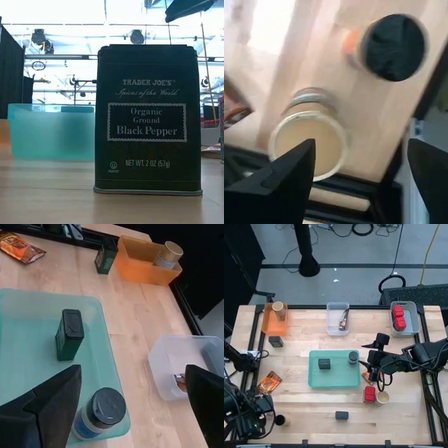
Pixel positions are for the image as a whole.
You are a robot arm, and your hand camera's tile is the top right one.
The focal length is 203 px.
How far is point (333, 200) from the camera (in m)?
0.300
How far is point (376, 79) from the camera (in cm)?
25.2
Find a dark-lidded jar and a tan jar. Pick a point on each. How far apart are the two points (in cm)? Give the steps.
Dark-lidded jar: pixel (393, 46), depth ≈ 13.3 cm
Tan jar: pixel (326, 140), depth ≈ 15.0 cm
Offset in the image plane ≈ 7.9 cm
Depth offset = 15.0 − 13.3 = 1.7 cm
Distance = √(offset in the image plane² + depth offset²) = √(7.9² + 1.7²) = 8.1 cm
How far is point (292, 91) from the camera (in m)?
0.245
